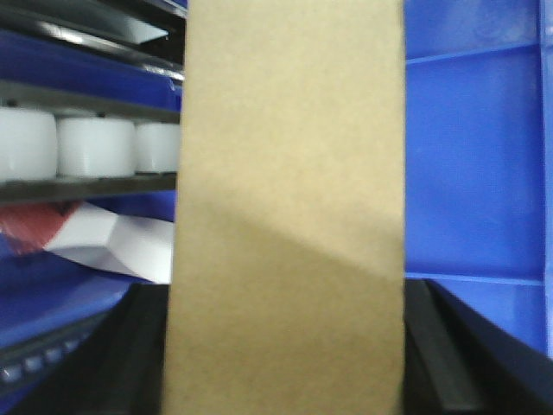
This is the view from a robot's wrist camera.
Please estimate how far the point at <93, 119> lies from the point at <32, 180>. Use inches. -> 1.4
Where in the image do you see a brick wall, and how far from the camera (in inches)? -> Not visible.
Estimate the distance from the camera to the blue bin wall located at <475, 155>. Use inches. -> 9.9
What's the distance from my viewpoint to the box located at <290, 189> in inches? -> 3.3
